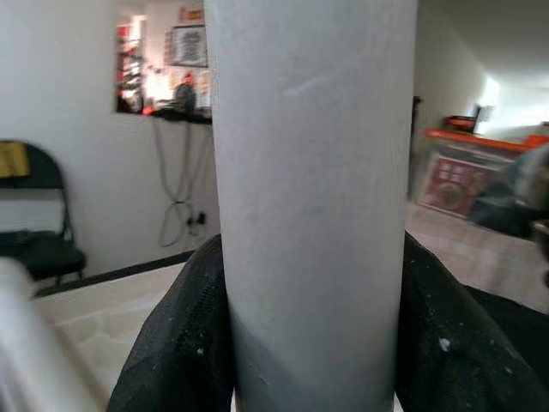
> closest to cam between the tube near <309, 197> and the spot at <32, 305>?
tube near <309, 197>
> What distance separates the spot at <387, 114> from the camera? (in cm) Leave out the unit.
5.7
> Guess how far the spot at <129, 299> is from the lens. (in cm) Leave out the unit.
39.6
> Find the real distance, not the image one, between the spot at <522, 154> and the tube near <309, 197>. (in cm) Leave out the unit.
113.4
> What's the additional depth of the spot at <522, 154> compared with the spot at <345, 196>? (in cm) Leave out the unit.
89.6
> Estimate depth: the spot at <54, 325>. (in cm) Leave out the unit.
32.9
